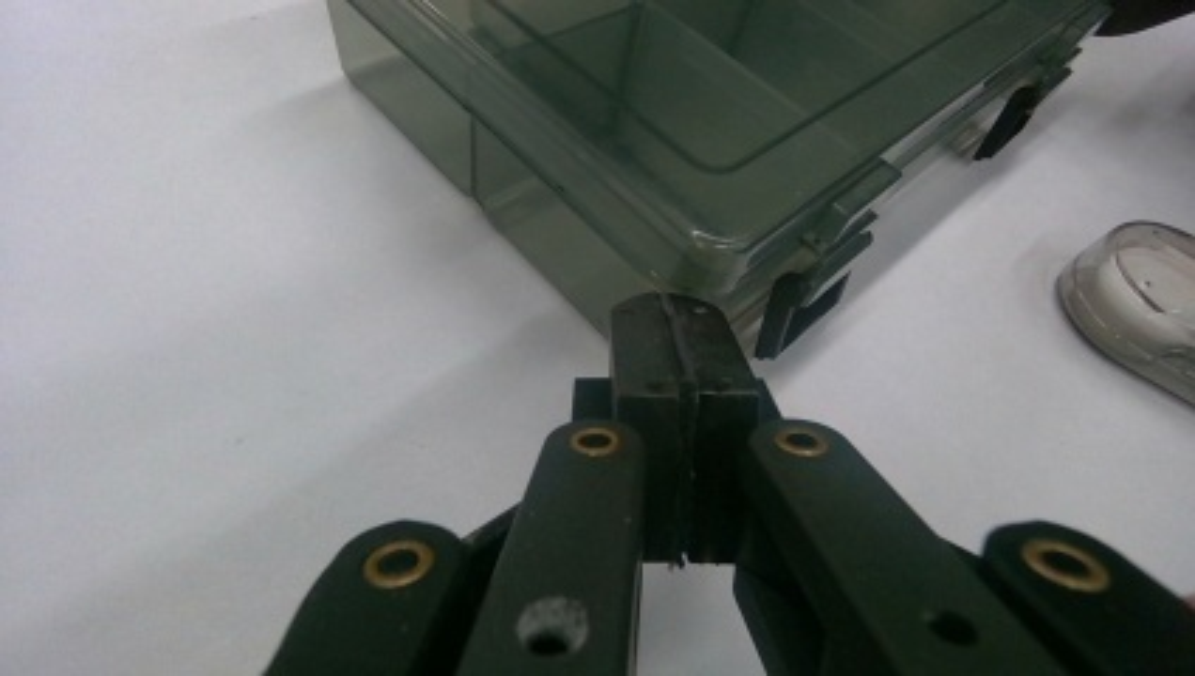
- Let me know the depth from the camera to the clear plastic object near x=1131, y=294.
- Approximately 14.7 cm.
